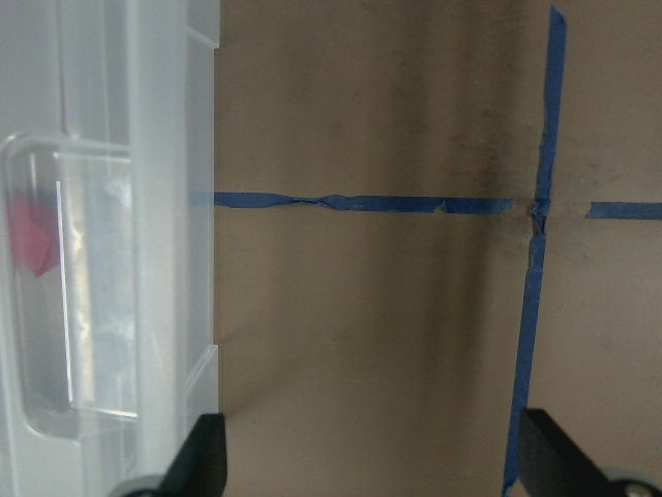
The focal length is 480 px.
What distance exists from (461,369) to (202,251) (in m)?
0.190

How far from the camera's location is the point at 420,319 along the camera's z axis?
1.037ft

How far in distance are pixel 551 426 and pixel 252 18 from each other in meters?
0.267

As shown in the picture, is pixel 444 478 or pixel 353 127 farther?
pixel 444 478

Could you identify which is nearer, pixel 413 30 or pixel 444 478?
pixel 413 30

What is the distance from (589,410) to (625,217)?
0.428 ft

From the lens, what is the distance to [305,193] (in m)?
0.306

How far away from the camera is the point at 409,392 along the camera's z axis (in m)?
0.328

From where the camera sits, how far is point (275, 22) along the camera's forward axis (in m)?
0.286

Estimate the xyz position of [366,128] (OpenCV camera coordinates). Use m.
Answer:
(0.018, -0.071, 0.294)

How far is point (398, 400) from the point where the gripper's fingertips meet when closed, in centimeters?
17.9

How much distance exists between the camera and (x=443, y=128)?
0.290m

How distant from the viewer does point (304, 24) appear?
0.935 ft

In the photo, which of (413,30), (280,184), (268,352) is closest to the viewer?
(413,30)

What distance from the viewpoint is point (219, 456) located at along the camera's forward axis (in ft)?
0.451

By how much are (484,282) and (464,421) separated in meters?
0.100

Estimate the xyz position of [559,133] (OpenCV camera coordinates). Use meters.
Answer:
(0.132, -0.067, 0.284)

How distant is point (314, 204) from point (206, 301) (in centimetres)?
10.1

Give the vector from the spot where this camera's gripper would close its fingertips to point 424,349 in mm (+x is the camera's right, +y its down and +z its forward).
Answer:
(48, 10, 161)

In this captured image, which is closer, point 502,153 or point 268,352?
point 502,153

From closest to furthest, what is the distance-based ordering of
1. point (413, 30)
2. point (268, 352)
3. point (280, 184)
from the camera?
point (413, 30)
point (280, 184)
point (268, 352)

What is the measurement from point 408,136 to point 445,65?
4.5cm

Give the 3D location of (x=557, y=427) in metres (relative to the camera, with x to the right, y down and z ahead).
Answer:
(0.061, 0.050, 0.132)

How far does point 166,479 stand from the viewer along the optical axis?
0.363 ft

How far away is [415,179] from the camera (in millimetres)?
297

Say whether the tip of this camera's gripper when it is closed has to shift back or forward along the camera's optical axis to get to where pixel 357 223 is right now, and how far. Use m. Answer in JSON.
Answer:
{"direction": "forward", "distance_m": 0.147}

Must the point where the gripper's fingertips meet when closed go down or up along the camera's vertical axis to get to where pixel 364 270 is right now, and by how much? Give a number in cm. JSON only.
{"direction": "up", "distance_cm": 4.3}
